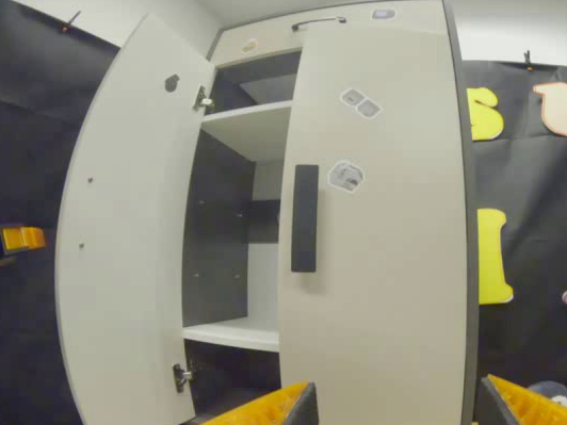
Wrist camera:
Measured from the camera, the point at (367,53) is 51.0 centimeters away.
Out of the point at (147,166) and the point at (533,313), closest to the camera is the point at (147,166).
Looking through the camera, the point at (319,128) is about 49.2 centimeters away.
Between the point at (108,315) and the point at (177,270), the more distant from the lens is the point at (177,270).
